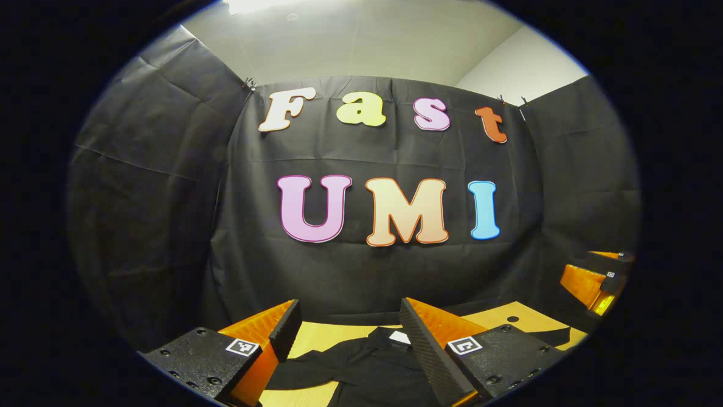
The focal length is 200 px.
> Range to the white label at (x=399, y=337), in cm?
45 centimetres
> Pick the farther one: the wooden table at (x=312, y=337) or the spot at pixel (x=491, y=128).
the spot at pixel (x=491, y=128)
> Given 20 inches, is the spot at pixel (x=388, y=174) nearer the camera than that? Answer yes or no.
no
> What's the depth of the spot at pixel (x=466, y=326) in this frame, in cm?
8 centimetres
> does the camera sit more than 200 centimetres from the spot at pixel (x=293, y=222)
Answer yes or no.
no
